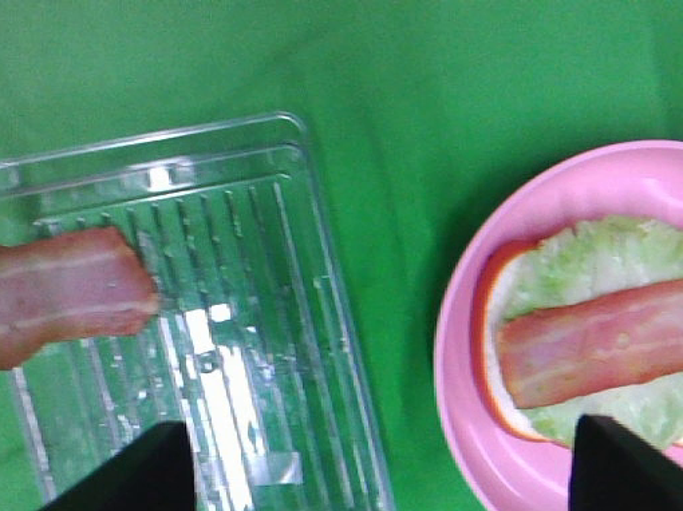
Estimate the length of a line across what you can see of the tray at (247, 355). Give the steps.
Physical size ≈ 15.5 cm
Opposite edges: (20, 416), (354, 338)
Size in the image = sqrt((354 - 20)^2 + (416 - 338)^2) = 343 px
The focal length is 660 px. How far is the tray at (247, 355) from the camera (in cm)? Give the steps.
Depth = focal length * physical size / size in the image = 660 * 15.5 / 343 = 29.8 cm
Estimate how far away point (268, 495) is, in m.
0.32
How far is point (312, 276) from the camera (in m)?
0.31
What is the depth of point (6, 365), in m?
0.25
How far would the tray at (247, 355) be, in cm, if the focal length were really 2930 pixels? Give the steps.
Depth = focal length * physical size / size in the image = 2930 * 15.5 / 343 = 132.4 cm
